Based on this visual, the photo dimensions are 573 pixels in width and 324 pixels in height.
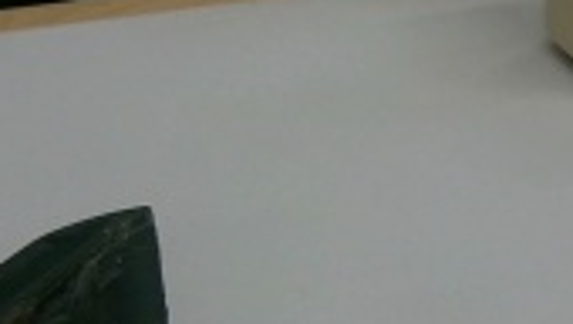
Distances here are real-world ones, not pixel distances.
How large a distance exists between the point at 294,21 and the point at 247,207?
17.0 cm

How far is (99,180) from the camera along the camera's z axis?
0.298m

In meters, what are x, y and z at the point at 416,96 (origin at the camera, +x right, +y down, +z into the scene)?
(0.058, -0.030, 0.327)

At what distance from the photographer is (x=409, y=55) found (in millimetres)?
363

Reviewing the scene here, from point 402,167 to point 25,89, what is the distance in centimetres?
18.6

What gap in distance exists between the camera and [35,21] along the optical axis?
1.632 ft

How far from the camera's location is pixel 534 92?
1.046 ft

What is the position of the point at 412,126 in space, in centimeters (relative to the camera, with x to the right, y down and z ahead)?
(5.3, -1.5, 30.4)

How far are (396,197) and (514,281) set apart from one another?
0.198 ft

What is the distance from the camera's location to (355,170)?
0.924 feet

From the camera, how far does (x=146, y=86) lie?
0.361 m

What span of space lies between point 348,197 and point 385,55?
0.121 meters

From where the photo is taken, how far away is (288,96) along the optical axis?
33.9 cm

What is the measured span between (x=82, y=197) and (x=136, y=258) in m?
0.212

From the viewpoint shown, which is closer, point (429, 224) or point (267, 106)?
point (429, 224)

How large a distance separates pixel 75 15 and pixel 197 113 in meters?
0.198

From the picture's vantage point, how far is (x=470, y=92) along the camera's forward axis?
0.325 m

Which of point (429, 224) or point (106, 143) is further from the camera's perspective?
point (106, 143)

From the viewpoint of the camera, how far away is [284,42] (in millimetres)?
390

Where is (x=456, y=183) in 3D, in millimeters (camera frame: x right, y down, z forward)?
(63, 8, 266)
